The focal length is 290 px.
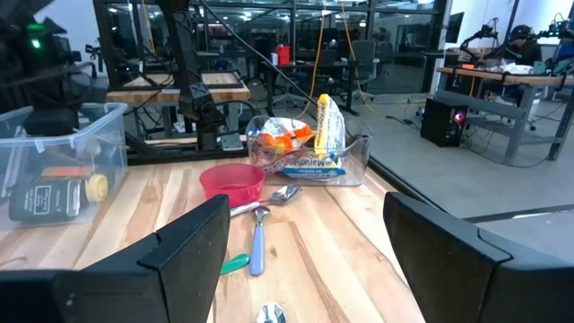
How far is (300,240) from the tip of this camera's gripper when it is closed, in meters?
0.343

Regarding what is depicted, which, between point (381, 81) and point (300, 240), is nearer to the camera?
point (300, 240)

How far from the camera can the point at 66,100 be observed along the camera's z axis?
49.3cm

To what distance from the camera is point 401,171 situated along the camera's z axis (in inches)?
104.37

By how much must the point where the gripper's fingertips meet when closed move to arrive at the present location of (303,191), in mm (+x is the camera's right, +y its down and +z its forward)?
(24, 44, 468)

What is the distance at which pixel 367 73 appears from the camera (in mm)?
4582

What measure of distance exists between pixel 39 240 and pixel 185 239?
500mm

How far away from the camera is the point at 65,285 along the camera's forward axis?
0.037 m

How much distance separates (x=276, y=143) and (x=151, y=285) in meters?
0.521

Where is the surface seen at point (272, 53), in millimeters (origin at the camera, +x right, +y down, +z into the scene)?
(-177, -1353, 3731)

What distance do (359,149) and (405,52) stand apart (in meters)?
4.947

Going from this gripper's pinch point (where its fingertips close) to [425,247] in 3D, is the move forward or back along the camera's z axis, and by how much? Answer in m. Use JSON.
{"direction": "back", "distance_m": 0.028}

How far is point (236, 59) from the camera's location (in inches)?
169.36

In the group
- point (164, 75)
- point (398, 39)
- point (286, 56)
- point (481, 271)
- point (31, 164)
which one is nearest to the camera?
point (481, 271)

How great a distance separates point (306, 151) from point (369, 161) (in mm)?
189

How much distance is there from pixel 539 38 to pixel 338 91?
2512 millimetres

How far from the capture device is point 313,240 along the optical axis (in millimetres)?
437

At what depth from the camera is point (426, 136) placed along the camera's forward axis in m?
3.405

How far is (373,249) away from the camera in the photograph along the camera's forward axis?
419mm

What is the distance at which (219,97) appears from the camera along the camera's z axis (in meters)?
1.654

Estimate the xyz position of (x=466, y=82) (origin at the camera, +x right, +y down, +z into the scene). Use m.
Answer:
(2.051, -0.878, 3.295)

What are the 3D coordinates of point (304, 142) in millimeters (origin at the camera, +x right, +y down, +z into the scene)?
(37, -35, 586)

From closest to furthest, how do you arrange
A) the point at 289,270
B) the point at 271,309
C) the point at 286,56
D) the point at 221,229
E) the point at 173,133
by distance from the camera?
the point at 221,229 < the point at 271,309 < the point at 289,270 < the point at 173,133 < the point at 286,56

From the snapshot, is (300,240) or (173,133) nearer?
(300,240)

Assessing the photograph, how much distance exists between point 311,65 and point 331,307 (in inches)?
142.42

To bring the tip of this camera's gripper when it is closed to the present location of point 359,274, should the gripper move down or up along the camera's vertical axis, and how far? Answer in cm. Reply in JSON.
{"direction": "down", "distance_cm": 12.8}

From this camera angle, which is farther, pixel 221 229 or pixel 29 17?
pixel 29 17
